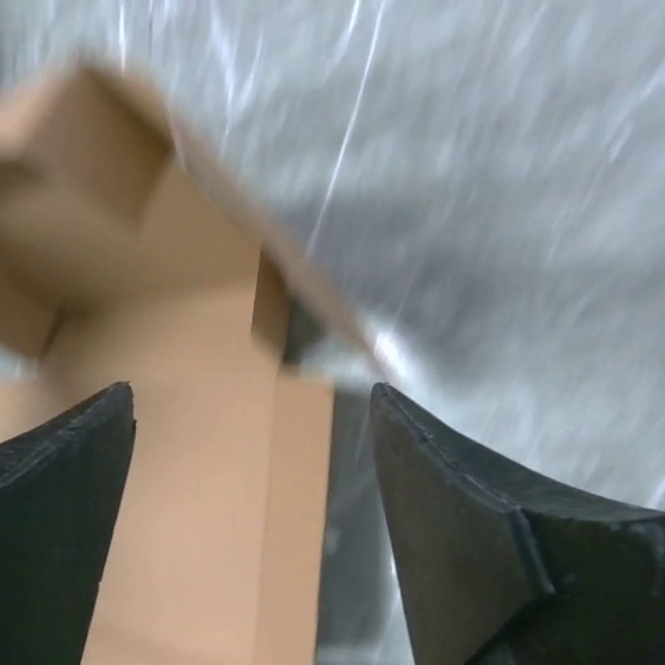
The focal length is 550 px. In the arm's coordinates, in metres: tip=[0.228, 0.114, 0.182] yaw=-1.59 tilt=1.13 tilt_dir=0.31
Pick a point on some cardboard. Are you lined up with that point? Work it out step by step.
Cardboard: at (122, 277)
Spot straight below the gripper: (447, 404)
Error right in the image ~ -0.213 m
Error up in the image ~ 0.090 m
Image right, in the arm's axes = (cos(yaw), sin(yaw)) = (cos(-1.59), sin(-1.59)) = (-0.019, -1.000)
Image up, in the arm's axes = (-sin(yaw), cos(yaw)) = (1.000, -0.019)
Move = error right * image right + error up * image up = -0.213 * (-0.019, -1.000) + 0.090 * (1.000, -0.019) = (0.094, 0.211) m
Target = tip + move = (0.228, 0.114) + (0.094, 0.211) = (0.322, 0.325) m
Distance to move = sqrt(0.094**2 + 0.211**2) = 0.231 m
Lined up (within 0.02 m)? 0.231 >= 0.02, so no
